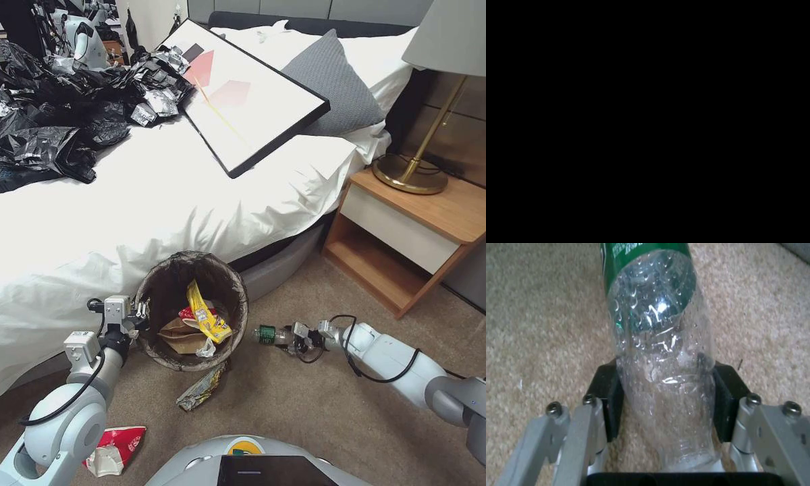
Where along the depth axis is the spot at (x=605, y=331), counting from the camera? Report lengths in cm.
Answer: About 12.9 cm
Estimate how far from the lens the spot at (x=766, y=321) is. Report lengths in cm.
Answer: About 14.5 cm
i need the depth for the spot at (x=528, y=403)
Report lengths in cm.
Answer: About 10.9 cm
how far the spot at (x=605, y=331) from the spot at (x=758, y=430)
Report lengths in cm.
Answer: About 11.0 cm
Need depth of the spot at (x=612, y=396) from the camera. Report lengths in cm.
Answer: About 8.6 cm
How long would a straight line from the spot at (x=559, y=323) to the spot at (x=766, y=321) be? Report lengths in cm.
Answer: About 17.7 cm
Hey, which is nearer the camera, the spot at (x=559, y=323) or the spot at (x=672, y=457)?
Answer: The spot at (x=672, y=457)
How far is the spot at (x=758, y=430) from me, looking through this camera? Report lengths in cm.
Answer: About 7.2 cm
